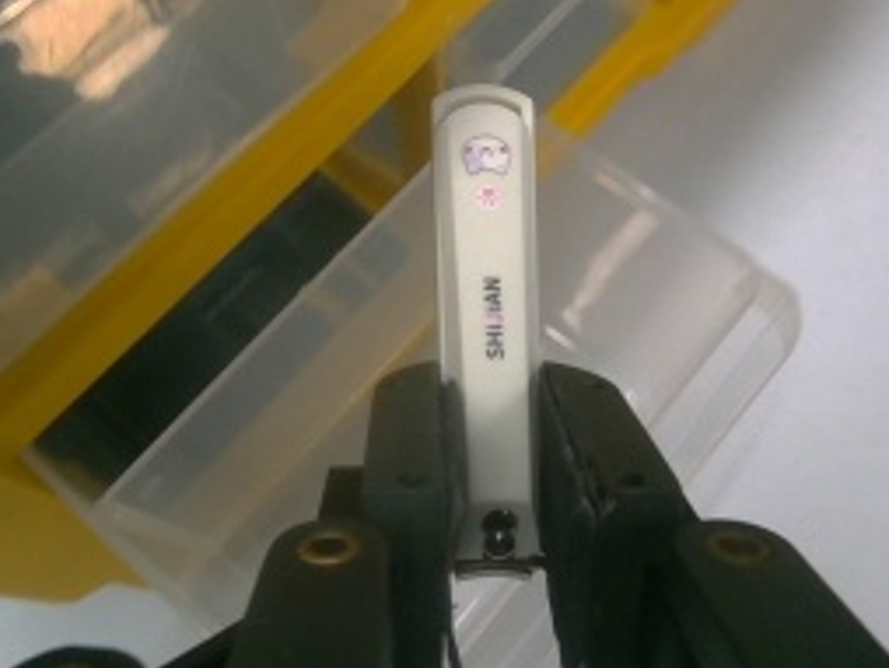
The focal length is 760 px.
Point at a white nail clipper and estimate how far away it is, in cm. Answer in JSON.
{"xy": [481, 113], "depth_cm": 9.5}
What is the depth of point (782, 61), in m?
0.28
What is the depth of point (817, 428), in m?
0.24
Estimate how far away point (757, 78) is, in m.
0.28
